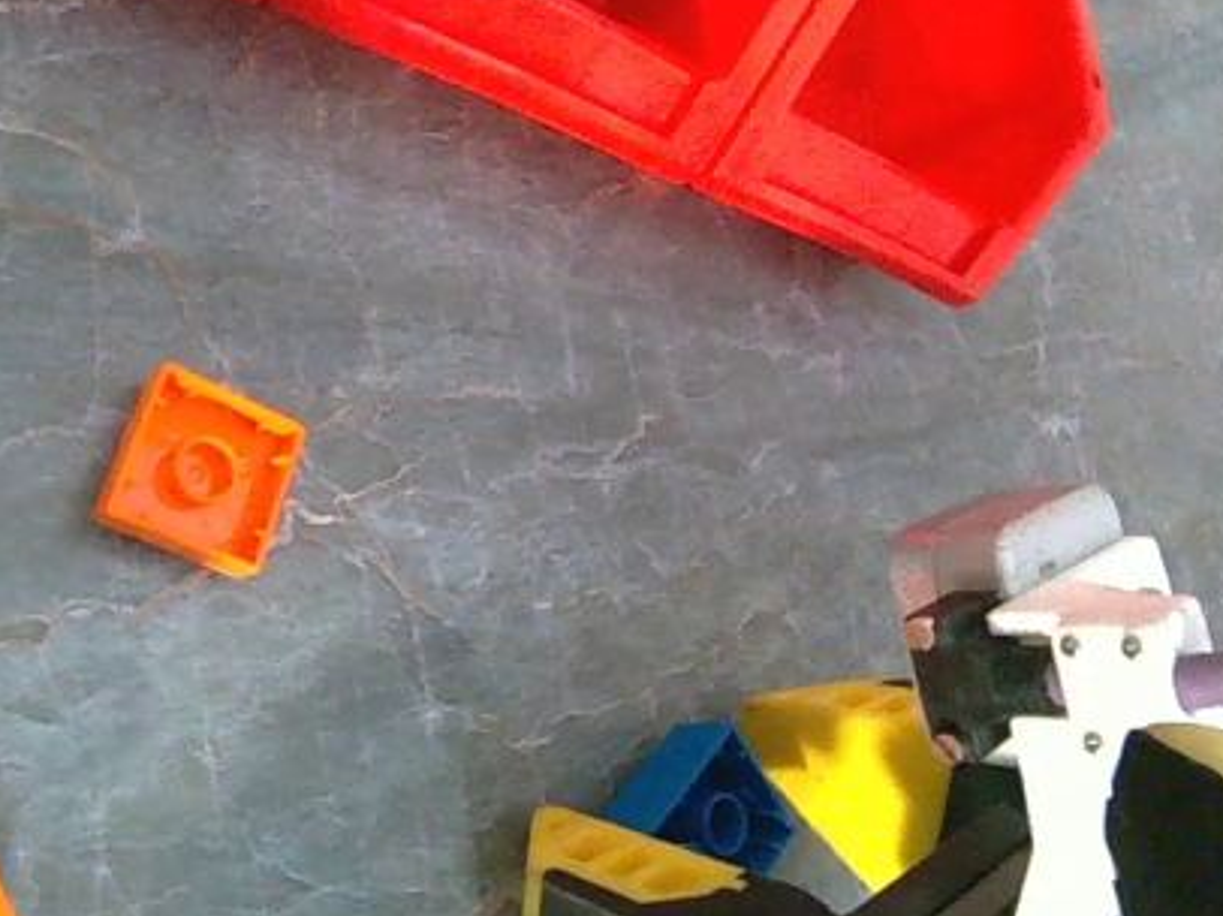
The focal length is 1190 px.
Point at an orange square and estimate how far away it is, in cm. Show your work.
Location: (203, 471)
Edge pixels: (124, 438), (286, 504)
Apparent size = sqrt((286 - 124)^2 + (504 - 438)^2) = 175 px
Actual size ≈ 3.4 cm
Distance from the camera = focal length * actual size / apparent size = 1190 * 3.4 / 175 = 23.1 cm
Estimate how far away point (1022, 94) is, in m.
0.366
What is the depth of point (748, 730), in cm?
30.3
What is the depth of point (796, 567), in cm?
33.5
